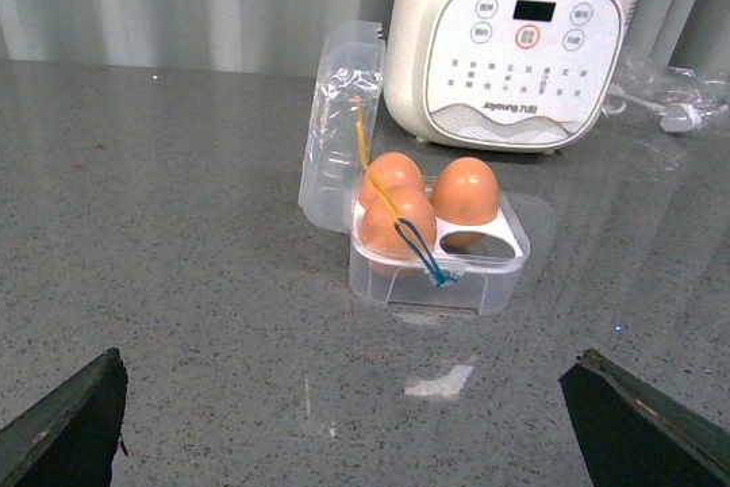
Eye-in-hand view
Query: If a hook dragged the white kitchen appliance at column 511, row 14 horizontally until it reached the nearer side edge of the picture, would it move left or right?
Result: right
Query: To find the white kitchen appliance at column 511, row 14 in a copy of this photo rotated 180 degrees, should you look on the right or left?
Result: left
